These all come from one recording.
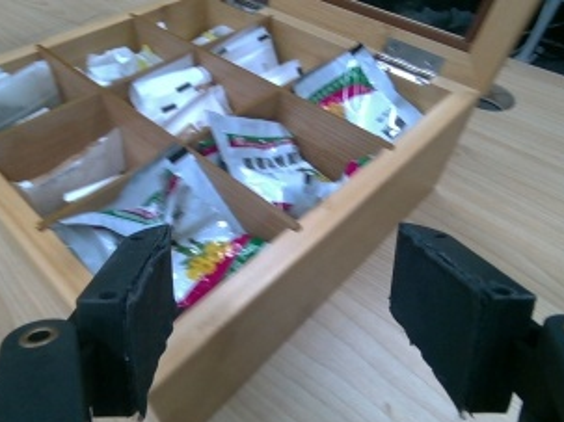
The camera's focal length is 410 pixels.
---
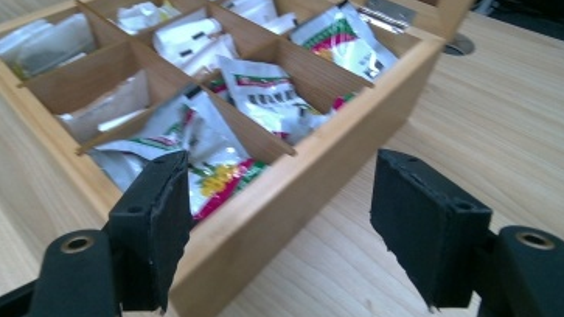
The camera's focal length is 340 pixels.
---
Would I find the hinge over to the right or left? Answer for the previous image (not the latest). right
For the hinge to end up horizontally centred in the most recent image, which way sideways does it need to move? left
